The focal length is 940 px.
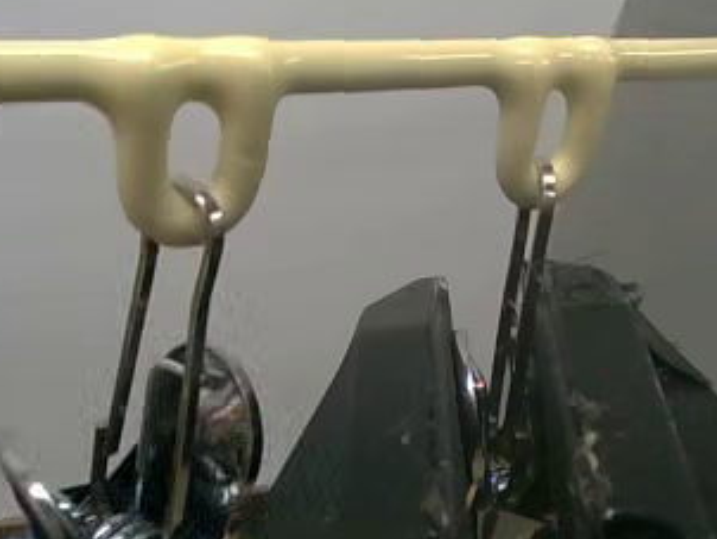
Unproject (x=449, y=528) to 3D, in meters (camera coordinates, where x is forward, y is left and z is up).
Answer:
(0.067, -0.007, -0.018)

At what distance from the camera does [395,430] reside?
3.03 inches

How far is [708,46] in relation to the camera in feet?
0.39

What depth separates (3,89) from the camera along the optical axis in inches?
3.29

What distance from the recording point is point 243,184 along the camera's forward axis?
0.305 ft

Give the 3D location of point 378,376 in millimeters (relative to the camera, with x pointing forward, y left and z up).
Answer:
(85, -2, -10)

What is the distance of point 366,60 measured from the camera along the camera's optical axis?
9.8cm

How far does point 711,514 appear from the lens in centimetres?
6.5

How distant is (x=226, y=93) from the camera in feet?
0.29

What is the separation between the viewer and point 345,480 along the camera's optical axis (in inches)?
2.90

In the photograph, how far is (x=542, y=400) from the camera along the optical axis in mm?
82

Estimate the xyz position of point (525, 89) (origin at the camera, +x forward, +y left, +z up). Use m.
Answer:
(0.101, -0.018, 0.020)
